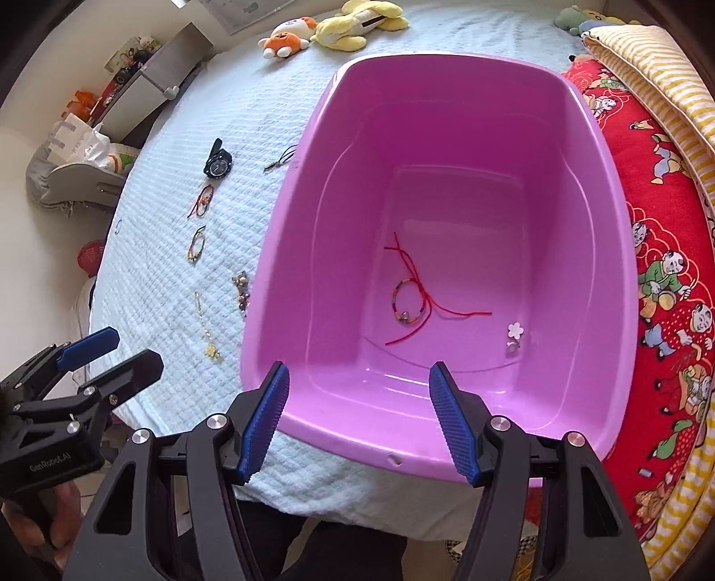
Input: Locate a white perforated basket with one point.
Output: no white perforated basket visible
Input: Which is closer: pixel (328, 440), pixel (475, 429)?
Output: pixel (475, 429)
